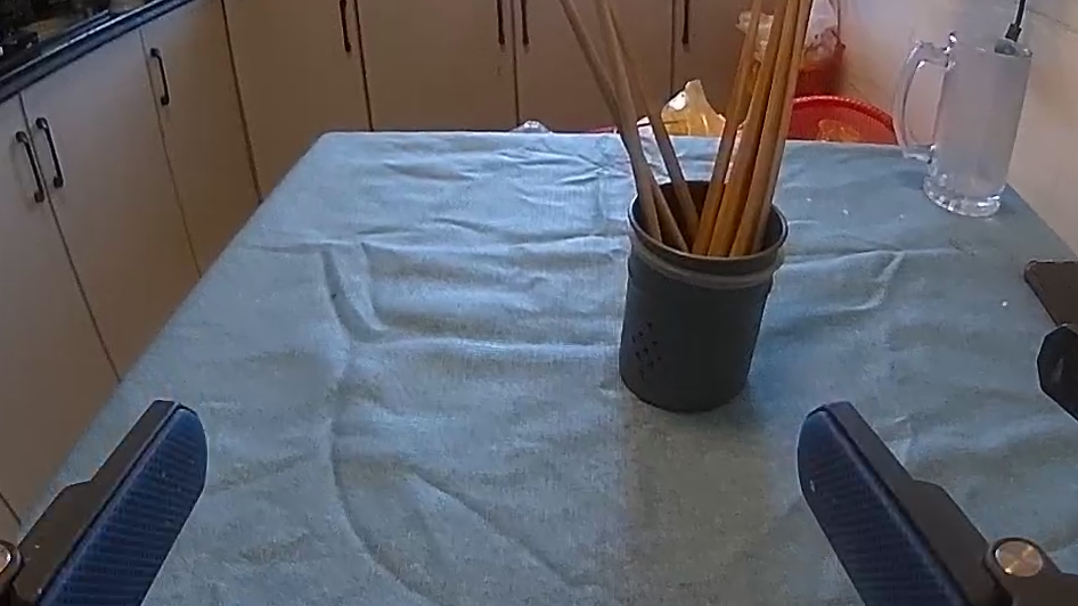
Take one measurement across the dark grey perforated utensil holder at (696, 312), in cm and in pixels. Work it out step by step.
Physical span ≈ 7.1 cm
Edge pixels: (625, 302), (763, 312)
Span in the image = sqrt((763 - 625)^2 + (312 - 302)^2) = 138 px
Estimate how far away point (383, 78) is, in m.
1.66
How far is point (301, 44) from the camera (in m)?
1.63
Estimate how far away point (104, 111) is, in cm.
116.2
